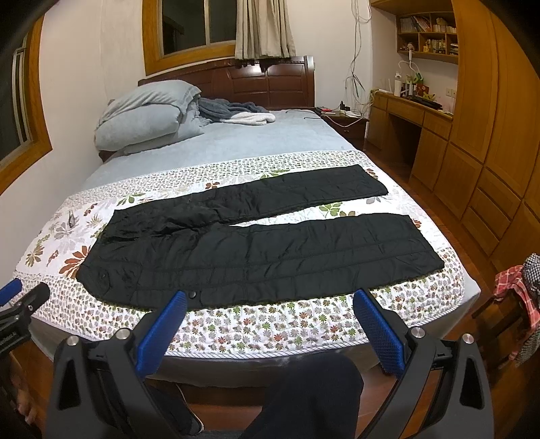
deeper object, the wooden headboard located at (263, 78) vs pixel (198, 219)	wooden headboard located at (263, 78)
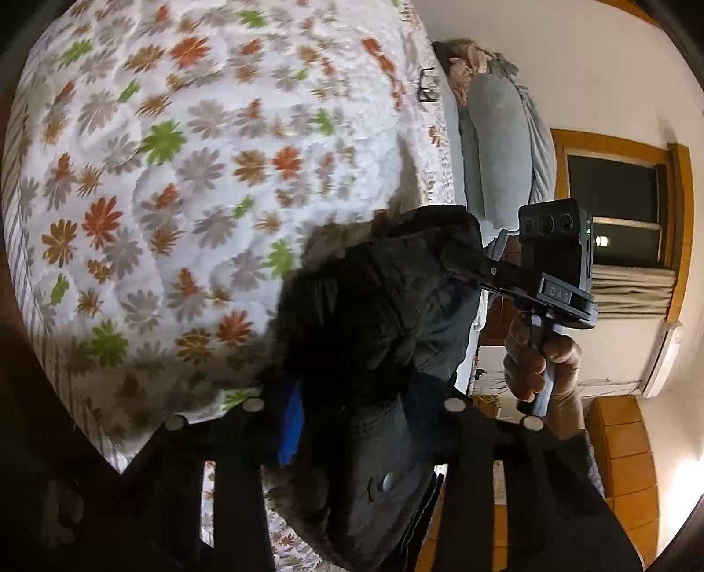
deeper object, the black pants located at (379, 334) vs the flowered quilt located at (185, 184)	black pants
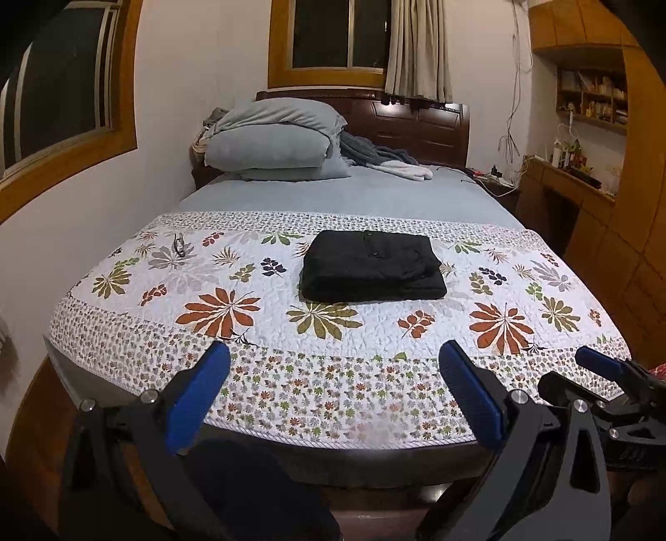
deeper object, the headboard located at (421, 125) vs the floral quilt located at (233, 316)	headboard
